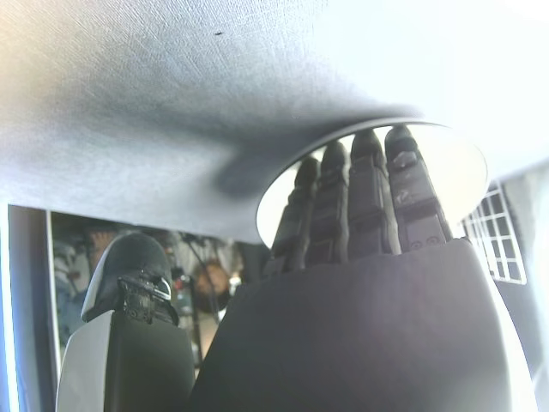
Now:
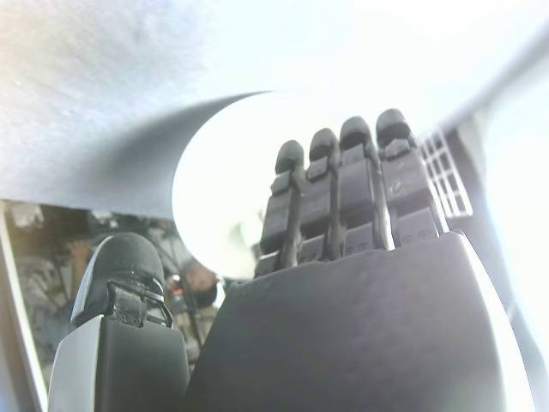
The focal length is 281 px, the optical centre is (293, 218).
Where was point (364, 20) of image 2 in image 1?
[481, 102]
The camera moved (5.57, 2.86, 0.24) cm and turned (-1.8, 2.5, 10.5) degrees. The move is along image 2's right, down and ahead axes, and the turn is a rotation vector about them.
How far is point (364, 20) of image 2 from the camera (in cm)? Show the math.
In image 1: (481, 102)
Lens distortion: small
Without the rotation = (481, 102) rotated by (1.8, -2.5, -10.5) degrees = (442, 64)
Disparity in x = 442 - 364 = 78 px
Pixels from centre = 442 - 293 = 149 px
Depth = (focal length * move right - pixels from centre * move ahead) / disparity = (281 * 5.57 - 149 * 0.24) / 78 = (1565.17 - 35.76) / 78 = 1529.41 / 78 = 19.6 cm
